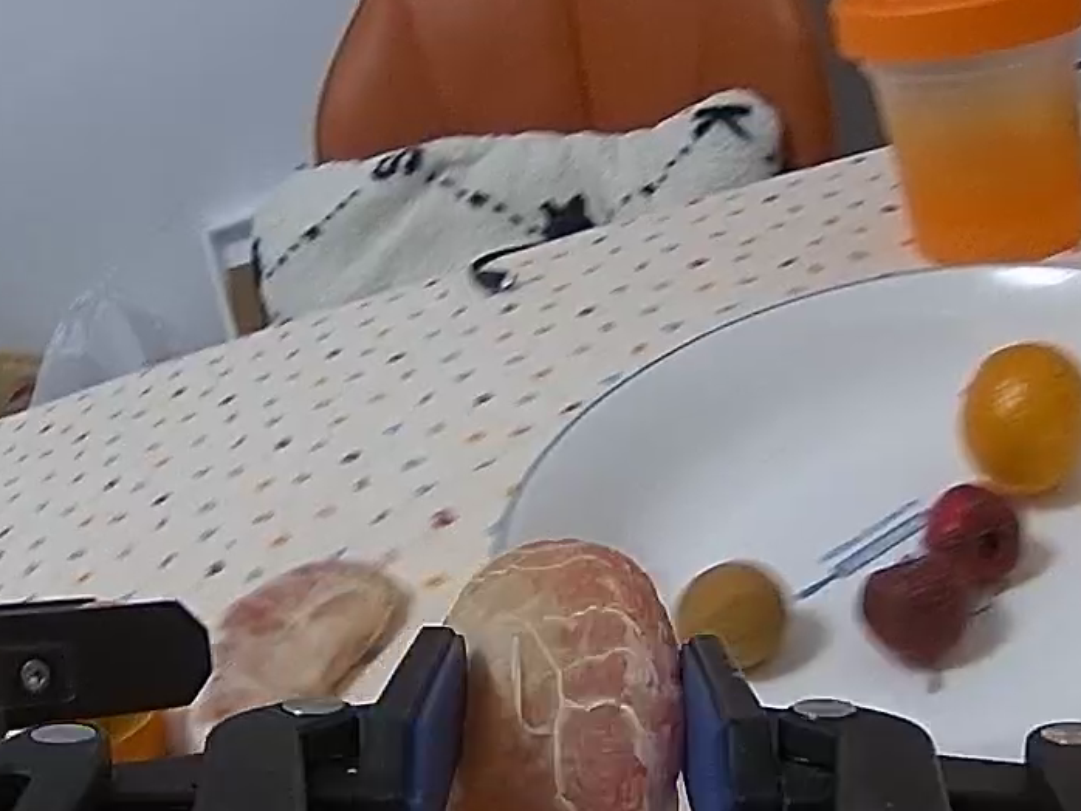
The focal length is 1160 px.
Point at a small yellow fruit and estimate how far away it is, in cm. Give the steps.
Location: (731, 602)
Endpoints: (690, 583), (782, 637)
Span in pixels = sqrt((782 - 690)^2 + (637 - 583)^2) = 107 px
True span: about 2.5 cm
Distance = focal length * true span / span in pixels = 1160 * 2.5 / 107 = 27.1 cm
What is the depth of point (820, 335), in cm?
35.1
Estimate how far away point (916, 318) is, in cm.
34.4
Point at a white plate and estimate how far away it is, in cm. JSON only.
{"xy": [809, 421], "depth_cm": 34.0}
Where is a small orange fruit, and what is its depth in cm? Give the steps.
Location: (1024, 414)
Endpoints: (1026, 344), (1026, 494)
Span in pixels = 494 - 344 = 150 px
True span: about 3.8 cm
Distance = focal length * true span / span in pixels = 1160 * 3.8 / 150 = 29.4 cm
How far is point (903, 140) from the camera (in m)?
0.433
